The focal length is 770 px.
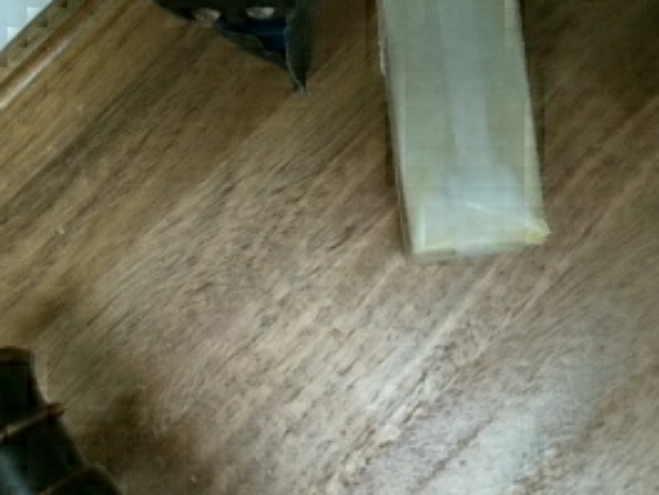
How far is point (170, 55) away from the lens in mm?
215

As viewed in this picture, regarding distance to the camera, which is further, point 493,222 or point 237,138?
point 237,138

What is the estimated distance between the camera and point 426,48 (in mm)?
177

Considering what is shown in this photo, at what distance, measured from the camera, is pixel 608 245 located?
0.666ft

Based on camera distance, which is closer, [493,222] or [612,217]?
[493,222]

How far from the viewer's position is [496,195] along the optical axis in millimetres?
174

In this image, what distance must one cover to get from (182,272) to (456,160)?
82 mm

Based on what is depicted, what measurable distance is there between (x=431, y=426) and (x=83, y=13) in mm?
149

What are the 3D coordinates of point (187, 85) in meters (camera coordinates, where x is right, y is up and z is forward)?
(-0.039, 0.045, 0.214)

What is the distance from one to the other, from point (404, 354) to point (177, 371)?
61 mm

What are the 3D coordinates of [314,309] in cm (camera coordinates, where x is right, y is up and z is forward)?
(-0.4, -1.7, 20.7)

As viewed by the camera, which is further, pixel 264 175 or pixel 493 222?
pixel 264 175

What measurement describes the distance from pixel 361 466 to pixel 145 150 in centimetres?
10.4

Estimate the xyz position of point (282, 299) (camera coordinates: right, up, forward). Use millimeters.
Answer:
(-13, -14, 208)

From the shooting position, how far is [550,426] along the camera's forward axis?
0.659 ft

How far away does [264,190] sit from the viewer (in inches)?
8.28

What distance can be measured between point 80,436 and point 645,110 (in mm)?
175

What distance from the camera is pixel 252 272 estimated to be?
0.686ft

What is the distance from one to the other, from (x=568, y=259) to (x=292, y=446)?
8.9 centimetres

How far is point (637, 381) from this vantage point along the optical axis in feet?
0.656

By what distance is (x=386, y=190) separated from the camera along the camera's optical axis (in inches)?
8.20
